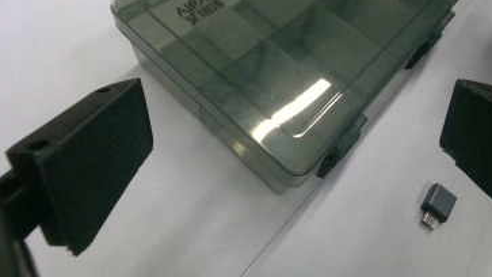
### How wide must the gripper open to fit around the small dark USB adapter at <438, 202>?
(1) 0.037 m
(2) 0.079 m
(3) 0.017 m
(3)

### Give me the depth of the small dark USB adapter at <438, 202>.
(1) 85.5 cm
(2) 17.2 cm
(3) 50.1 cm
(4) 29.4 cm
(2)

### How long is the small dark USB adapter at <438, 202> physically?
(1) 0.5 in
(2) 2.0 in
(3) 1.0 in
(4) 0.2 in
(3)

